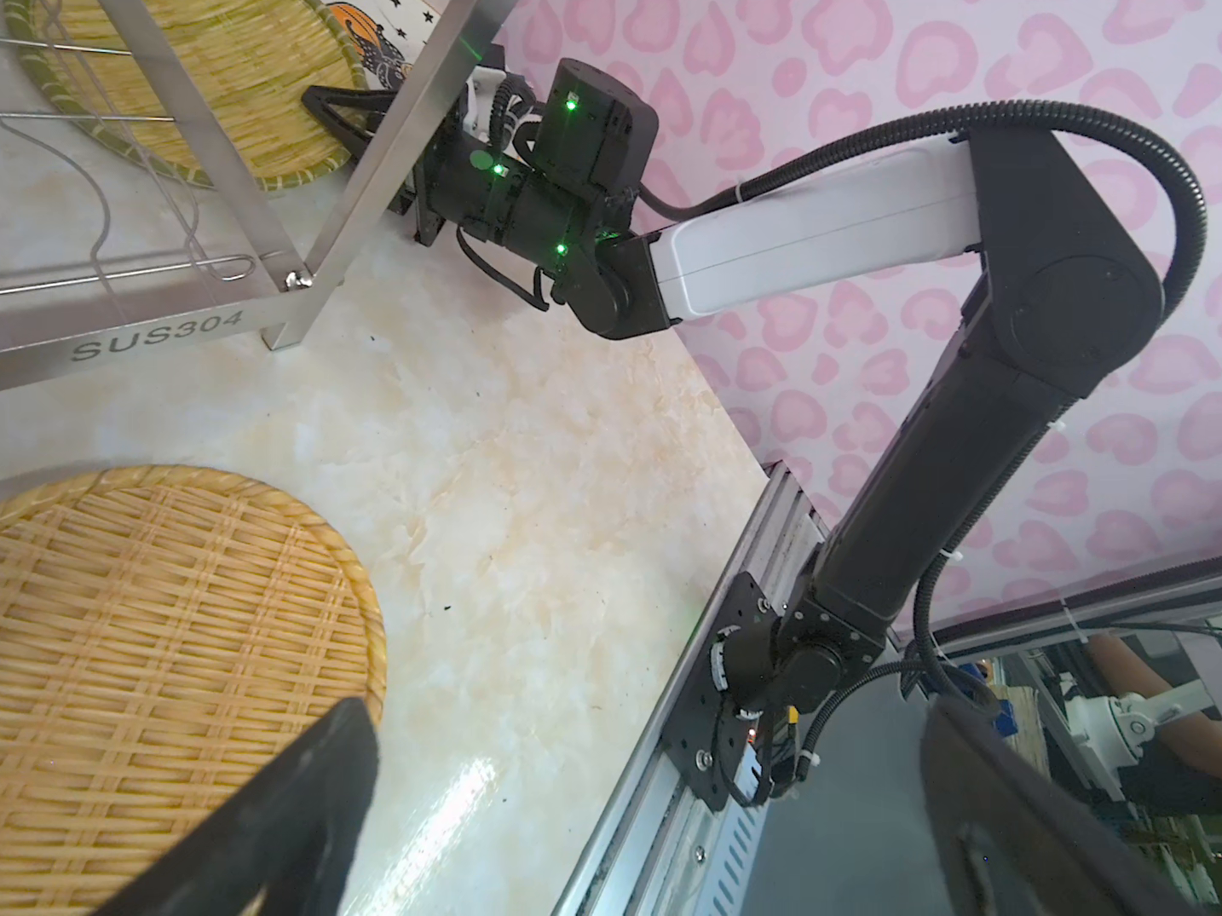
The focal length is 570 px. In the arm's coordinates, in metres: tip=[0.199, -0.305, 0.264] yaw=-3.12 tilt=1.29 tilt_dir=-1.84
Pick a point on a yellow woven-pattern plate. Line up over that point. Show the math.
Yellow woven-pattern plate: pixel (93, 658)
Spot straight below the gripper: (208, 843)
Error right in the image ≈ -0.066 m
Error up in the image ≈ 0.053 m
Image right, in the arm's axes = (cos(yaw), sin(yaw)) = (cos(-3.12), sin(-3.12)) = (-1.000, -0.022)
Image up, in the arm's axes = (-sin(yaw), cos(yaw)) = (0.022, -1.000)
Move = error right × image right + error up × image up = -0.066 × (-1.000, -0.022) + 0.053 × (0.022, -1.000) = (0.067, -0.052) m
New position = tip + move = (0.199, -0.305) + (0.067, -0.052) = (0.266, -0.357) m
Distance to move = √(0.067² + (-0.052)²) = 0.085 m
Already lined up (within 0.02 m)? 0.085 ≥ 0.02, so no
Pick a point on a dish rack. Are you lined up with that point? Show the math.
Dish rack: pixel (36, 261)
Spot straight below the gripper: (208, 843)
Error right in the image ≈ -0.164 m
Error up in the image ≈ 0.204 m
Image right, in the arm's axes = (cos(yaw), sin(yaw)) = (cos(-3.12), sin(-3.12)) = (-1.000, -0.022)
Image up, in the arm's axes = (-sin(yaw), cos(yaw)) = (0.022, -1.000)
Move = error right × image right + error up × image up = -0.164 × (-1.000, -0.022) + 0.204 × (0.022, -1.000) = (0.168, -0.200) m
New position = tip + move = (0.199, -0.305) + (0.168, -0.200) = (0.367, -0.505) m
Distance to move = √(0.168² + (-0.200)²) = 0.261 m
Lined up (within 0.02 m)? 0.261 ≥ 0.02, so no
